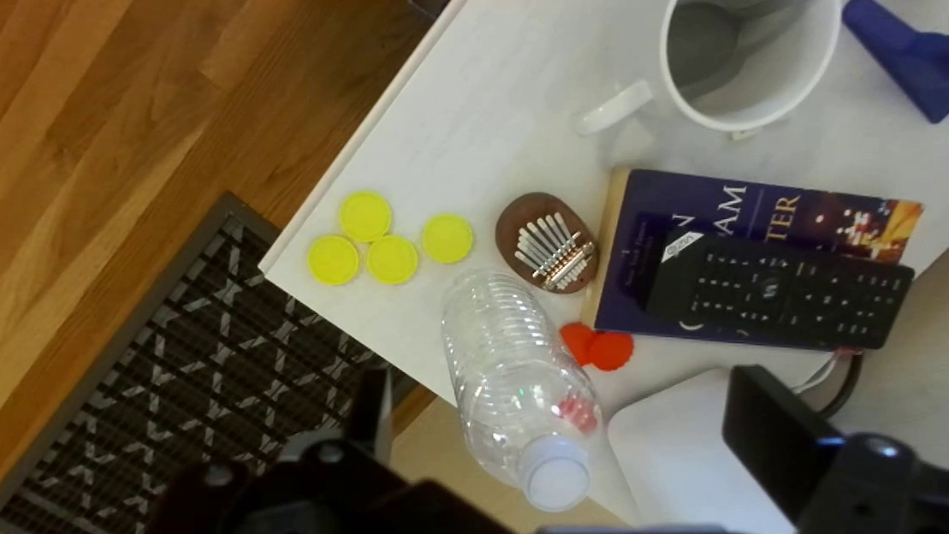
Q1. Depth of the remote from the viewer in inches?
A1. 15

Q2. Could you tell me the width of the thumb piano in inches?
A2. 2

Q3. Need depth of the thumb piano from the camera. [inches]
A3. 15

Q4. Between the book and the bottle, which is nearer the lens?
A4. bottle

